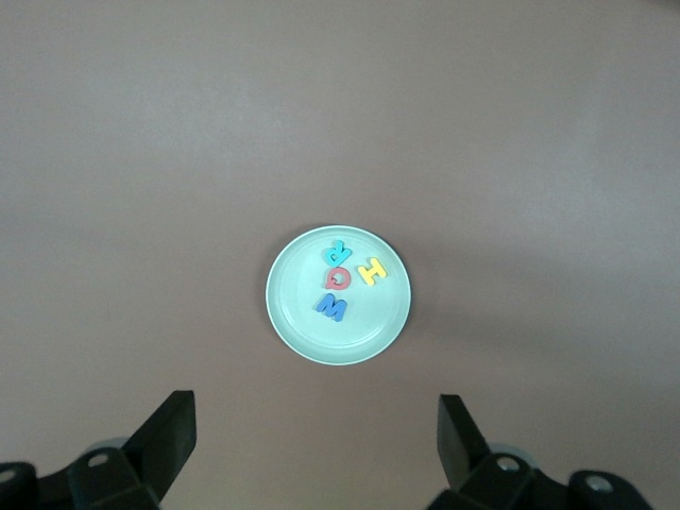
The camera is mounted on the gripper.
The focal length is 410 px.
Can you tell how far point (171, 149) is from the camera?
55 cm
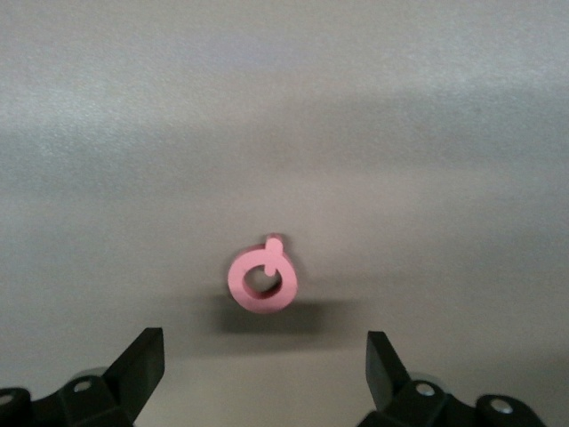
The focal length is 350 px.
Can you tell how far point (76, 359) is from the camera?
18 cm
